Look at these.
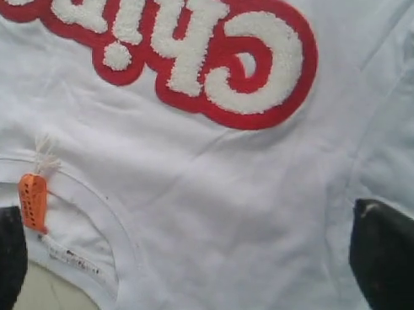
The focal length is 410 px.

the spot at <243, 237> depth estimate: 29 centimetres
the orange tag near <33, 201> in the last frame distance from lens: 30 centimetres
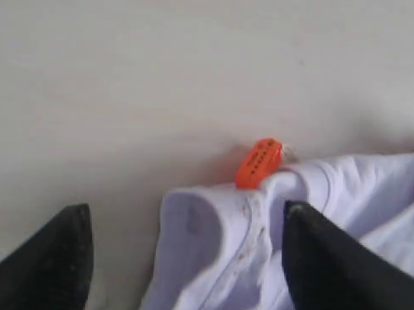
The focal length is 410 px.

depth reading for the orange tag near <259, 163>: 22 centimetres
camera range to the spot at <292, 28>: 30 centimetres
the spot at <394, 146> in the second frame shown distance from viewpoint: 33 centimetres
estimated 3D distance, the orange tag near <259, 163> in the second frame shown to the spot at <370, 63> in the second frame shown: 17 centimetres
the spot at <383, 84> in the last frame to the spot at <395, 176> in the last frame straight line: 9 centimetres
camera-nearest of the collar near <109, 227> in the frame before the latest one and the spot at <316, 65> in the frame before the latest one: the spot at <316, 65> in the frame before the latest one
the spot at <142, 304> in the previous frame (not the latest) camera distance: 31 centimetres
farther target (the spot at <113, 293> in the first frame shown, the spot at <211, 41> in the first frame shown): the spot at <113, 293> in the first frame shown
